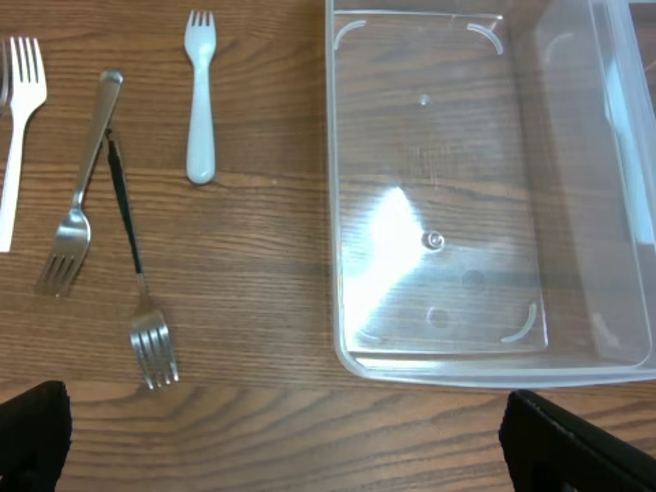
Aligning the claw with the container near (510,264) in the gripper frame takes 17.0 cm to the right and 8.8 cm down.
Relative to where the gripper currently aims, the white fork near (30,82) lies 20.8 cm to the left and 3.5 cm up.
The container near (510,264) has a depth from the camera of 33.8 cm.
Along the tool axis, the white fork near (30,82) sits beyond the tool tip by 30.6 cm.
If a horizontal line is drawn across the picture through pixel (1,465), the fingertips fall above it.
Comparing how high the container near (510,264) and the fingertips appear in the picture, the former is higher.
